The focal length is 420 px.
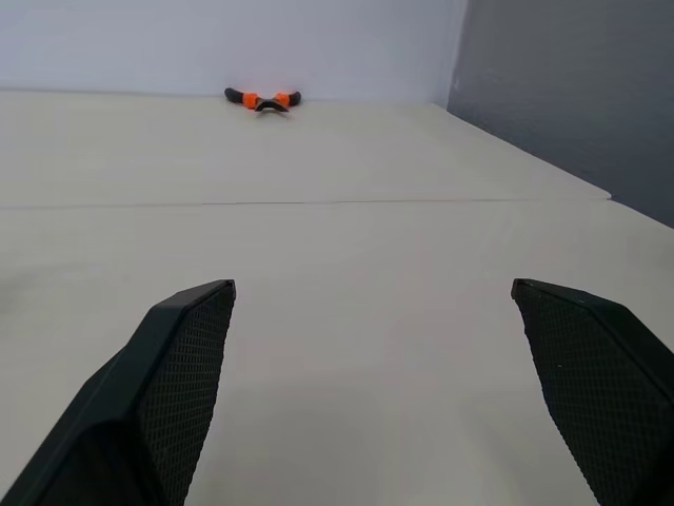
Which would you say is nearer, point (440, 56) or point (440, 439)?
point (440, 439)

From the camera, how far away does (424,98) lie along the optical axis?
0.71 meters

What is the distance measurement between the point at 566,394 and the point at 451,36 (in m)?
0.73

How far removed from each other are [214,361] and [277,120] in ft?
1.66

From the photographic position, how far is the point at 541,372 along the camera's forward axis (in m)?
0.09

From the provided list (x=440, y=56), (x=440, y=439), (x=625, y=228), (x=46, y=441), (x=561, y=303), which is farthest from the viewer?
(x=440, y=56)

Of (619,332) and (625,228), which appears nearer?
(619,332)

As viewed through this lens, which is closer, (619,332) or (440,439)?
(619,332)

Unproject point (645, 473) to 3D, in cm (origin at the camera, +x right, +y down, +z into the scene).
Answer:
(4.6, 3.2, 6.1)

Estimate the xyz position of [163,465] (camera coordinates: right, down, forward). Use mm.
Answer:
(-26, 32, 63)

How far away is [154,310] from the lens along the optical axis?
7.6 centimetres

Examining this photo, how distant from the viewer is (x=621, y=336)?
0.223 ft

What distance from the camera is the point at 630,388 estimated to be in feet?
0.21

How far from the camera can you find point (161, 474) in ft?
0.21

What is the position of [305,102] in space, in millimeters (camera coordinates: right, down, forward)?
(-42, -238, 650)

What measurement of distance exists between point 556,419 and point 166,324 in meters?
0.08

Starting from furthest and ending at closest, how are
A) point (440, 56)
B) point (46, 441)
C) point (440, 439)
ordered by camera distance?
point (440, 56) > point (440, 439) > point (46, 441)

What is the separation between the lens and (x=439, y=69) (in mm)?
692

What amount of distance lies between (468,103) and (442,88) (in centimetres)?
5.5

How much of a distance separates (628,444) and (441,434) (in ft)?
0.26

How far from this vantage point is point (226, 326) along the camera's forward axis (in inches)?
3.84

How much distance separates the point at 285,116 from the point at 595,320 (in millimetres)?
551

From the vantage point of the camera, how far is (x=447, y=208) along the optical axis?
1.114ft
